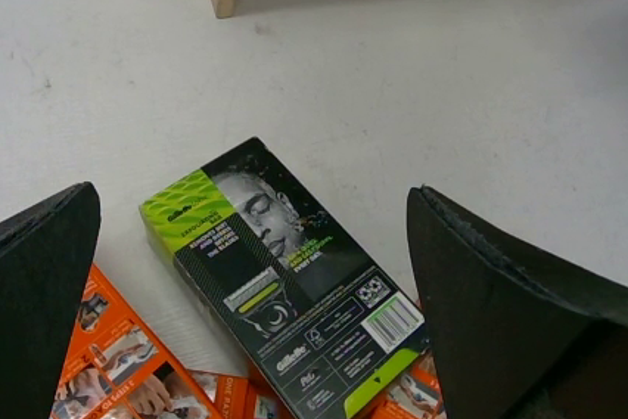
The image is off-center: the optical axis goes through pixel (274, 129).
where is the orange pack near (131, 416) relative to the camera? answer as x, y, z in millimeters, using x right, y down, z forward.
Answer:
(-77, 156, 313)
